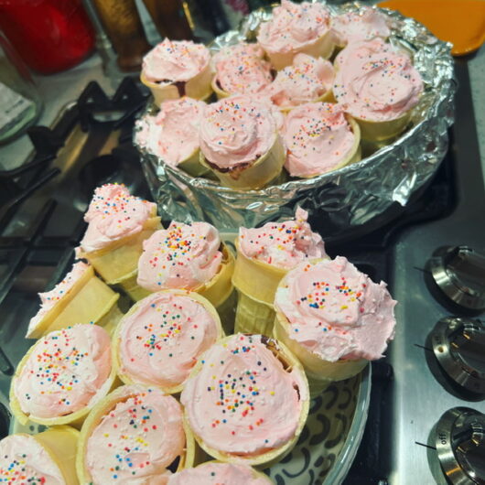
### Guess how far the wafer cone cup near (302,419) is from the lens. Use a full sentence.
Along the camera's viewing axis, the wafer cone cup near (302,419) is 0.30 m out.

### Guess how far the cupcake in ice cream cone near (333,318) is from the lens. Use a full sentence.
Along the camera's viewing axis, the cupcake in ice cream cone near (333,318) is 0.31 m out.

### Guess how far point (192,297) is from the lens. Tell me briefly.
Along the camera's viewing axis, point (192,297) is 0.35 m out.

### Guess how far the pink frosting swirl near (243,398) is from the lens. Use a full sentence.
Along the camera's viewing axis, the pink frosting swirl near (243,398) is 0.30 m out.

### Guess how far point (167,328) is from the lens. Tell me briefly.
Along the camera's viewing axis, point (167,328) is 0.33 m out.

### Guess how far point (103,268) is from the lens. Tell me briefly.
Along the camera's viewing axis, point (103,268) is 0.38 m out.

